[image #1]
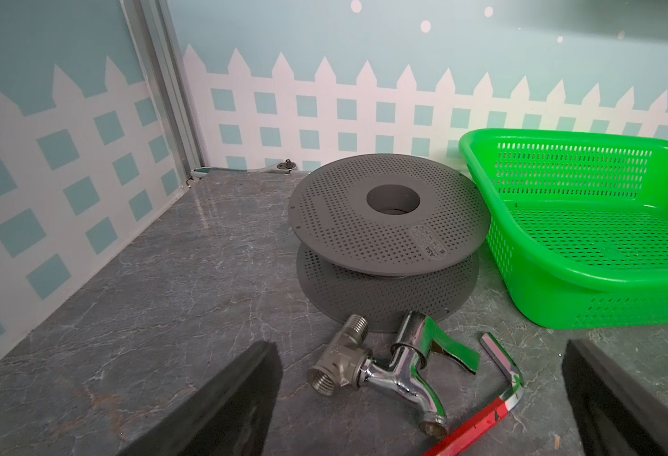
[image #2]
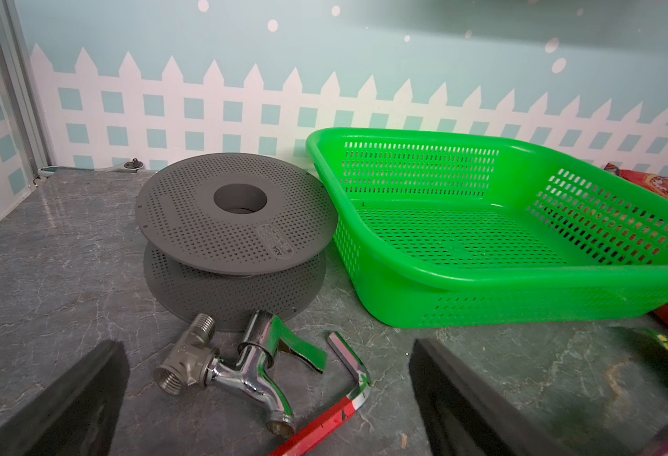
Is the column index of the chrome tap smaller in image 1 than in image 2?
No.

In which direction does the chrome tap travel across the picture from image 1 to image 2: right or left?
Left.

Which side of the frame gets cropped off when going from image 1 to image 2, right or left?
Left.

